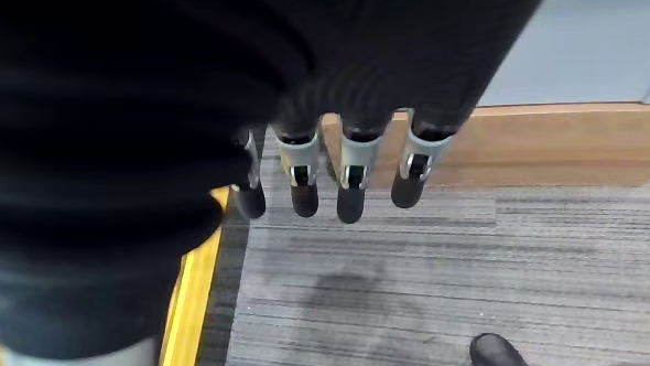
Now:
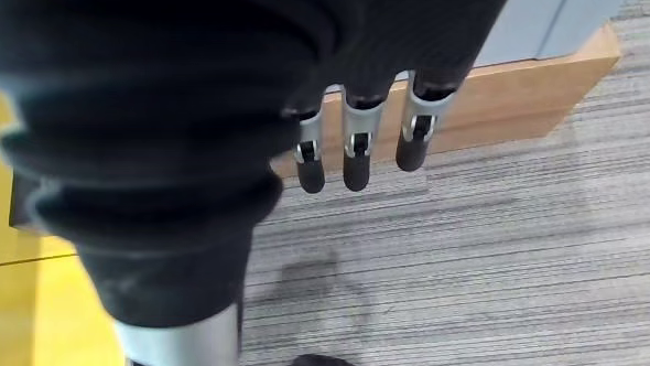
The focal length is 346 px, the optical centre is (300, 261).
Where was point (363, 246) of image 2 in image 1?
[414, 269]
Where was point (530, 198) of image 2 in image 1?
[611, 252]
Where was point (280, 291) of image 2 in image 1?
[321, 298]
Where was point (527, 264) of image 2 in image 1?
[595, 322]
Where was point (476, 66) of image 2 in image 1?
[570, 102]
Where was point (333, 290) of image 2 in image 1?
[374, 307]
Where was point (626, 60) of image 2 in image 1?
out of view
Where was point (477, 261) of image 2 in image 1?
[538, 309]
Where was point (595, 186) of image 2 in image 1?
out of view
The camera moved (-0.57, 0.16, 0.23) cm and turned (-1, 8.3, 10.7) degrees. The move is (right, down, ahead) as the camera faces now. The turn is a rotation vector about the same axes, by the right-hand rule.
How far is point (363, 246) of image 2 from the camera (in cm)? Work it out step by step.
In image 1: (414, 269)
Lens distortion: small
With the camera's turn undone = (414, 269) rotated by (1, -8.3, -10.7) degrees = (360, 247)
Shift in x = 360 - 363 = -3 px, too small to triangulate
Depth ≈ 64.5 cm
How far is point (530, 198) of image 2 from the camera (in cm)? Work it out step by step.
In image 1: (611, 252)
Lens distortion: small
With the camera's turn undone = (611, 252) rotated by (1, -8.3, -10.7) degrees = (524, 200)
Shift in x = 524 - 530 = -6 px, too small to triangulate
Depth ≈ 61.7 cm
